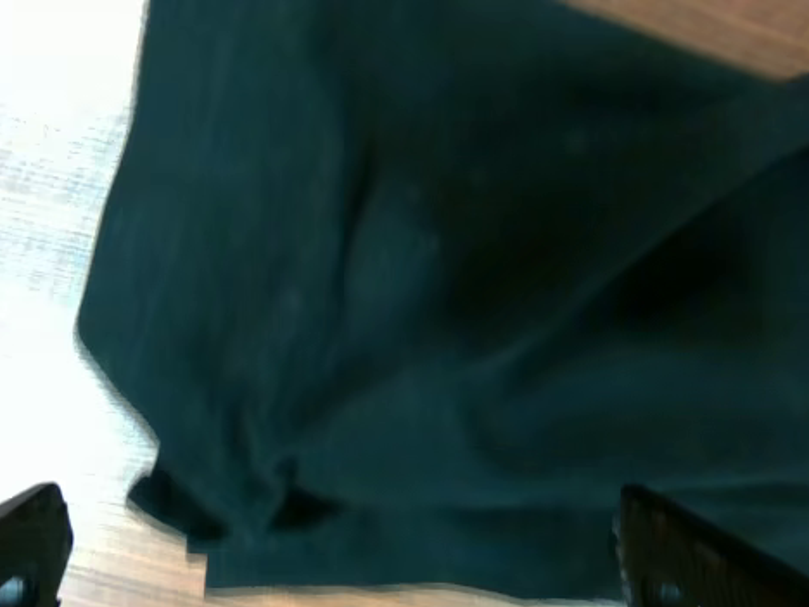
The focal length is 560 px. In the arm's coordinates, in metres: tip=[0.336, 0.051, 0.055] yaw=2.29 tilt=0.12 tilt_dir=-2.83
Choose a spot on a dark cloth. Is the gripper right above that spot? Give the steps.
Dark cloth: pixel (491, 286)
Spot straight below the gripper: (332, 359)
Error right in the picture ≈ 0.042 m
Error up in the picture ≈ 0.020 m
Picture right, in the arm's axes = (cos(yaw), sin(yaw)) = (cos(2.29), sin(2.29)) = (-0.659, 0.752)
Picture up, in the arm's axes = (-sin(yaw), cos(yaw)) = (-0.752, -0.659)
Move = error right × picture right + error up × picture up = 0.042 × (-0.659, 0.752) + 0.020 × (-0.752, -0.659) = (-0.043, 0.018) m
Goal = tip + move = (0.336, 0.051) + (-0.043, 0.018) = (0.293, 0.069) m
Distance to move = √((-0.043)² + 0.018²) = 0.047 m
Lined up (within 0.02 m)? 0.047 ≥ 0.02, so no
